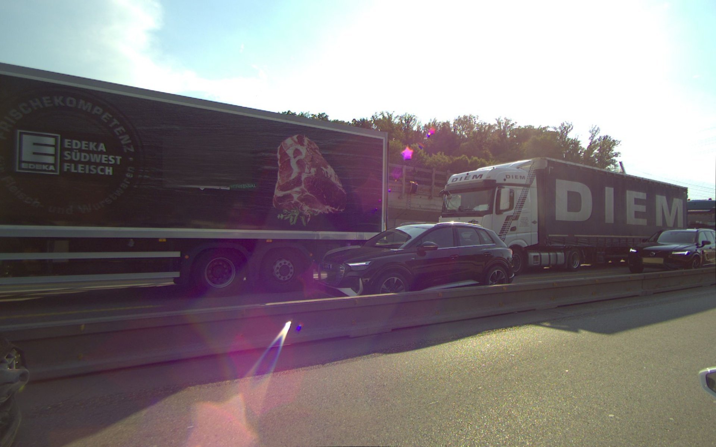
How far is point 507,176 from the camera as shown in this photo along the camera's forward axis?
40.6 ft

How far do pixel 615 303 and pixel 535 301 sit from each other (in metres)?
1.76

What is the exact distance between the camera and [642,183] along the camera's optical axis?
1772 cm

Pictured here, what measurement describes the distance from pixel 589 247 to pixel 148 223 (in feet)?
53.6

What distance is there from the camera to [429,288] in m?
5.71

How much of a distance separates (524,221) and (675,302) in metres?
5.50

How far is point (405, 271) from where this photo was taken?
6.61 m

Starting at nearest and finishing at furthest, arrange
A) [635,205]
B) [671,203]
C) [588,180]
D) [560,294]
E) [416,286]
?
[416,286], [560,294], [588,180], [635,205], [671,203]

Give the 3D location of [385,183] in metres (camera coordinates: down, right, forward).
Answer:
(-1.04, 0.63, 9.38)

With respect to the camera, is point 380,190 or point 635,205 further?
point 635,205

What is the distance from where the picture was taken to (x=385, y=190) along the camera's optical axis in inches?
368

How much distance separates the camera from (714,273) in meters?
11.9

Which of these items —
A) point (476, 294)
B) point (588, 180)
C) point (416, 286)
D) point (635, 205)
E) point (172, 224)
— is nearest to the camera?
point (416, 286)

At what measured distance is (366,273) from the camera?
6.33 m

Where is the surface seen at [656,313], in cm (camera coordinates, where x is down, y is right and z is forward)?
(152, 535, 664)

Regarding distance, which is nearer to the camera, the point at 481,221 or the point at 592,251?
the point at 481,221

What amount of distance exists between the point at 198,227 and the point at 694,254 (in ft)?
53.9

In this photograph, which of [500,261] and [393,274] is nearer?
[393,274]

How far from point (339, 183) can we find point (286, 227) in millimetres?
1656

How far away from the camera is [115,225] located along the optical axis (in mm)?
6561

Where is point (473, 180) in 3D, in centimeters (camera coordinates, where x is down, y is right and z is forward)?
(-148, 383, 1252)

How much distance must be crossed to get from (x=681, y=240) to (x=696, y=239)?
1552 millimetres

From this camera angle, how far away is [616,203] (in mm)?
16272
